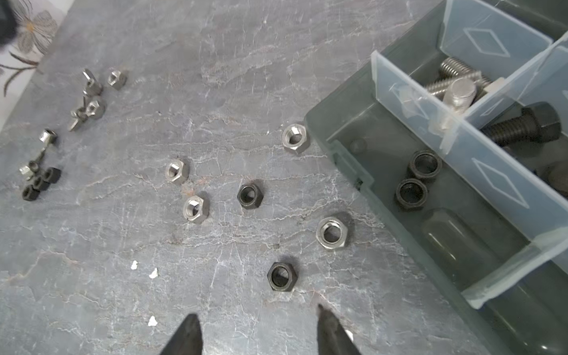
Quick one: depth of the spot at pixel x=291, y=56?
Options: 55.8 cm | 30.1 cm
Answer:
30.1 cm
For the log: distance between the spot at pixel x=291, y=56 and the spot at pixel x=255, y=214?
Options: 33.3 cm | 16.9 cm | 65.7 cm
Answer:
16.9 cm
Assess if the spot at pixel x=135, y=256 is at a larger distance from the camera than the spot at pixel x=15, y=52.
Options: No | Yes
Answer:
No
